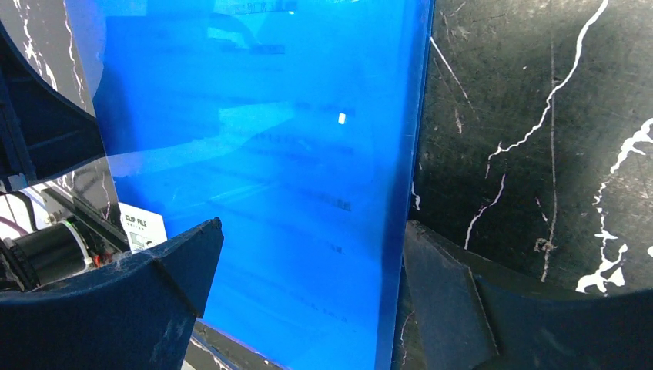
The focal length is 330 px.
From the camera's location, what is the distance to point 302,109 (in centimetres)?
16.2

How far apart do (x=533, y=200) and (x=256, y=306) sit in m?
0.194

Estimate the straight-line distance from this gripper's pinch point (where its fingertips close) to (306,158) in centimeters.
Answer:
3.9

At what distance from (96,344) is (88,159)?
0.226 metres

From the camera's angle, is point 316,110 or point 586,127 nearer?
point 586,127

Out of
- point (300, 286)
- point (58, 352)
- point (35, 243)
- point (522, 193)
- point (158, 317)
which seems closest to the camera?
point (58, 352)

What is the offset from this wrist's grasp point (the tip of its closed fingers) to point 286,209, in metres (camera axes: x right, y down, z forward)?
(-0.015, -0.006, 0.041)

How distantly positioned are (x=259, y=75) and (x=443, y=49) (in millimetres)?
91

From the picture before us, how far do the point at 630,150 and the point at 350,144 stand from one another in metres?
0.097

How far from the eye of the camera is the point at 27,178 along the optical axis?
197mm

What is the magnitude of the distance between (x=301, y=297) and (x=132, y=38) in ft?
0.665

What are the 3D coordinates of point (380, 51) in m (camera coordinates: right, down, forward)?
(0.021, -0.054, 0.131)

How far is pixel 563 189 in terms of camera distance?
114 millimetres

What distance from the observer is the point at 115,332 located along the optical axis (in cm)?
7.3

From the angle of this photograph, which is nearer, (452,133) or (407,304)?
(452,133)

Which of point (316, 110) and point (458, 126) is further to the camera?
point (316, 110)

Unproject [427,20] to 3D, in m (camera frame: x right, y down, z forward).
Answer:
(0.036, -0.060, 0.119)

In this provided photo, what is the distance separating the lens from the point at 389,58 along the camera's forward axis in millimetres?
131

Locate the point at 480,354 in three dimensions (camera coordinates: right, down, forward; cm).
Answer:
(3.5, 3.8, 7.5)

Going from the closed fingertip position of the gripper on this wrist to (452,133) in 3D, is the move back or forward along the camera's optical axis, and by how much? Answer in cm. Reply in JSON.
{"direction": "back", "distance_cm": 2.1}

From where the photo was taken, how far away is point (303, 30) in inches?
5.76

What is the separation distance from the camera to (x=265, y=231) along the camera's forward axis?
0.207 metres

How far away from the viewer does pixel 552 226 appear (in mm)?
119

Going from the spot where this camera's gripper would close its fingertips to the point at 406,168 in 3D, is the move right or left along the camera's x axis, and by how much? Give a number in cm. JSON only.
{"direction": "right", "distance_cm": 4.2}

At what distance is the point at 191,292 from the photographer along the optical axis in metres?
0.114

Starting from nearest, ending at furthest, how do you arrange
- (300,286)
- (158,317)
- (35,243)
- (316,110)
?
(158,317) → (316,110) → (300,286) → (35,243)

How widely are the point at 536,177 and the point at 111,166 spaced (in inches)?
12.70
